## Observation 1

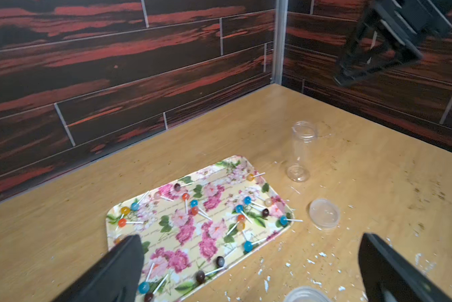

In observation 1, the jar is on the right.
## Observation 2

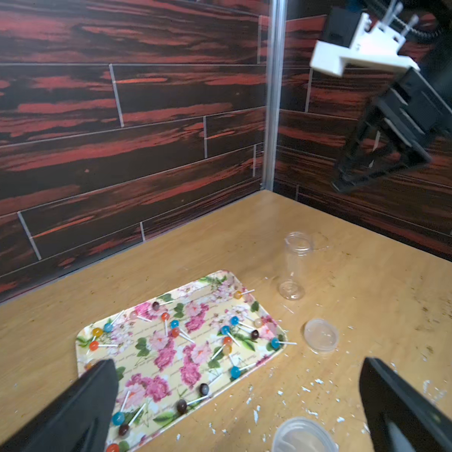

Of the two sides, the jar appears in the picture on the right.
